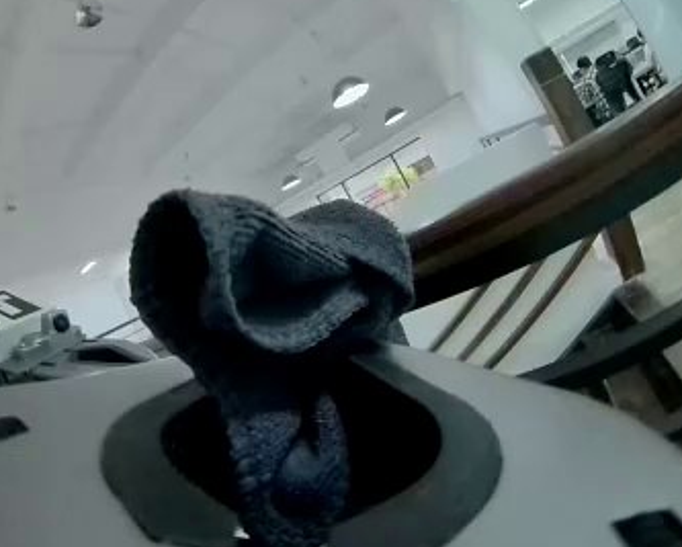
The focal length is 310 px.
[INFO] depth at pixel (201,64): 9.2 feet
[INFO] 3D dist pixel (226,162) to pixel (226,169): 0.8 feet
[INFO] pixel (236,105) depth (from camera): 12.6 feet
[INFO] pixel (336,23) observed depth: 10.0 feet
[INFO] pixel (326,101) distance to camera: 15.7 feet
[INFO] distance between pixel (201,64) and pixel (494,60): 10.4 feet
